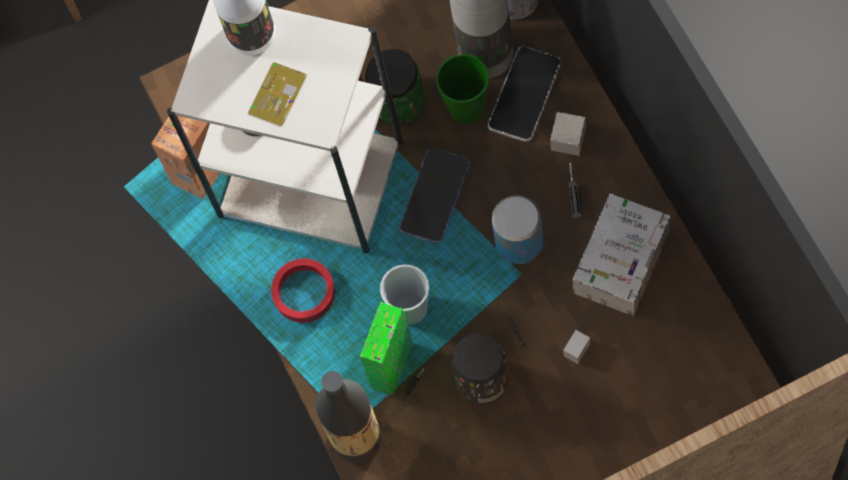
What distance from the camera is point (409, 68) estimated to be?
11.045 ft

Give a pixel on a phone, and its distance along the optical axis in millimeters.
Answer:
(524, 94), 3449 millimeters

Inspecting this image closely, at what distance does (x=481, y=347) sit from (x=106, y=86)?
134.2cm

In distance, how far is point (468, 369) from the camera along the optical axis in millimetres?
3180

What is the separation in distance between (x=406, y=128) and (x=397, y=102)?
9.1 centimetres

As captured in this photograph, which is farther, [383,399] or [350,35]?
[383,399]

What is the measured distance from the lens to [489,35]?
333.0 cm

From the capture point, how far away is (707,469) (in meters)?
2.804

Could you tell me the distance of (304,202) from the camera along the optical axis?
341.0cm

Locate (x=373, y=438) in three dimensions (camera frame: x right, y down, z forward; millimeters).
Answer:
(-75, 294, 3211)

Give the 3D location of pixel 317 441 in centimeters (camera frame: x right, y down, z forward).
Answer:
(-19.4, 36.7, 394.9)

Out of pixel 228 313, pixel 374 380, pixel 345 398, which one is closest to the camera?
pixel 345 398

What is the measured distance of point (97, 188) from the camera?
13.653 feet

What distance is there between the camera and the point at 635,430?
127.99 inches

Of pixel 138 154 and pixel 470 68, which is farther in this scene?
pixel 138 154

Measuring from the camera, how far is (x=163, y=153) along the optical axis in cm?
331.3

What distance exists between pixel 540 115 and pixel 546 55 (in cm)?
10.4

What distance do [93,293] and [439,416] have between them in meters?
1.044
